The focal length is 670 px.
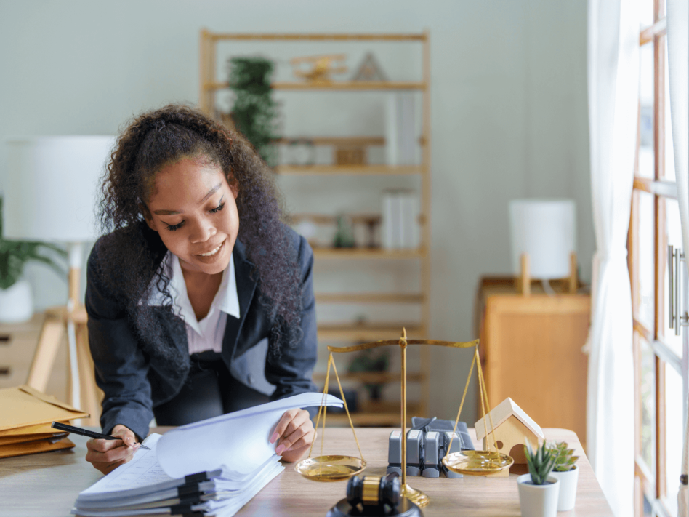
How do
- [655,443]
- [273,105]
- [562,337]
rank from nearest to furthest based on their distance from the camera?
[655,443]
[562,337]
[273,105]

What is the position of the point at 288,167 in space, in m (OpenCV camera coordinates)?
(-0.26, -0.43, 3.14)

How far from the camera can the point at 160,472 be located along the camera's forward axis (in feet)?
3.55

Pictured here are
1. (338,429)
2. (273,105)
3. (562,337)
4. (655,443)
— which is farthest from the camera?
(273,105)

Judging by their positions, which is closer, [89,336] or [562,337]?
[89,336]

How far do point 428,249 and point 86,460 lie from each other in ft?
7.00

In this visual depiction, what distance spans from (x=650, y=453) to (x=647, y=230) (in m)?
0.71

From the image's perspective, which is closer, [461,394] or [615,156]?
[615,156]

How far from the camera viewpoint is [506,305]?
8.37 feet

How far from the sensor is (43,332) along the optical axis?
81.5 inches

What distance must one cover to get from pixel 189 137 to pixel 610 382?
1500 mm

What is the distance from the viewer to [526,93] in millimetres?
3278

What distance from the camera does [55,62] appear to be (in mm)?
3427

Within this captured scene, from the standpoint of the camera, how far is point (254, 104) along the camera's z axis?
9.95 ft

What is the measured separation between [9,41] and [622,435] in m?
3.36

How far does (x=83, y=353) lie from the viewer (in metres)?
2.12

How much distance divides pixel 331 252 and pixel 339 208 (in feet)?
1.17

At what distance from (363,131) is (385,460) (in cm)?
241

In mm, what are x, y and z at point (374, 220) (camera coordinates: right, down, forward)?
(149, -187, 3302)

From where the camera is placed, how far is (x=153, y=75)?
3.40 m

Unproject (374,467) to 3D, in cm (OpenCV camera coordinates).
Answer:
(5, 36, 115)

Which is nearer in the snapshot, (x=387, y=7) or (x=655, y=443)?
(x=655, y=443)

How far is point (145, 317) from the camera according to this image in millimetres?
1425
